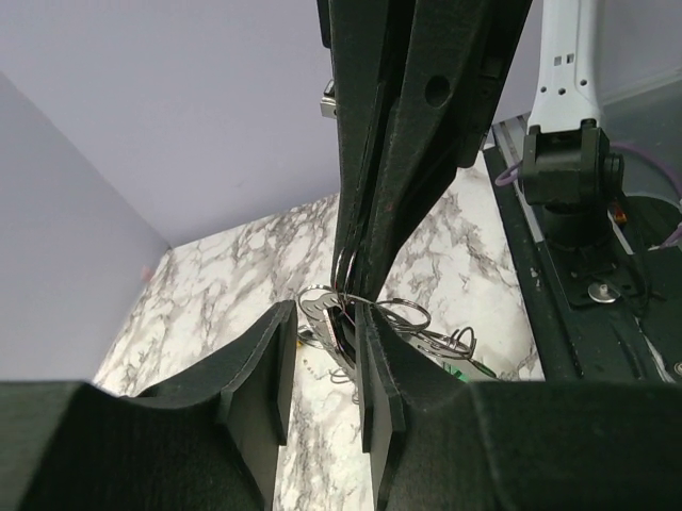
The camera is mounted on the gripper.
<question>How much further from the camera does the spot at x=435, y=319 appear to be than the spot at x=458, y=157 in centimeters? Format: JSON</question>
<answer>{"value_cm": 31.6}</answer>
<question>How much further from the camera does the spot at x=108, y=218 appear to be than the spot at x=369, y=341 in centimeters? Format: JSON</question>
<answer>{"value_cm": 72.9}</answer>
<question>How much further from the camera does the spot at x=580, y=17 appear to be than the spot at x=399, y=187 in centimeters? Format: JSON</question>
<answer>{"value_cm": 23.2}</answer>
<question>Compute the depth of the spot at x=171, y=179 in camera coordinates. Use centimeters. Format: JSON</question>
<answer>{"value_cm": 84.6}</answer>
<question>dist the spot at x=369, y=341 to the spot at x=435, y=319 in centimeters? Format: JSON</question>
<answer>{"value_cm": 40.4}</answer>
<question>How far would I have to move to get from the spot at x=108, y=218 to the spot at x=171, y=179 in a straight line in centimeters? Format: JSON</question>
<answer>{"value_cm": 14.9}</answer>
